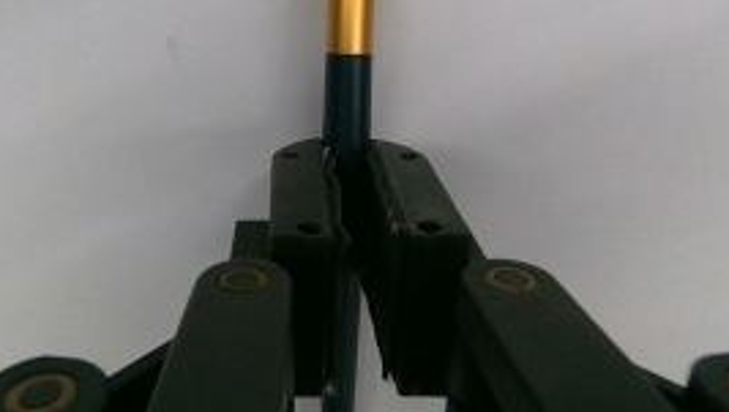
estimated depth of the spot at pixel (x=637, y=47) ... 0.113 m
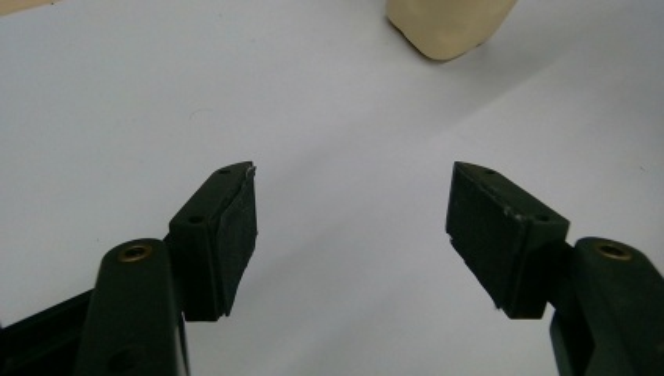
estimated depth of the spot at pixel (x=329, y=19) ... 0.304 m
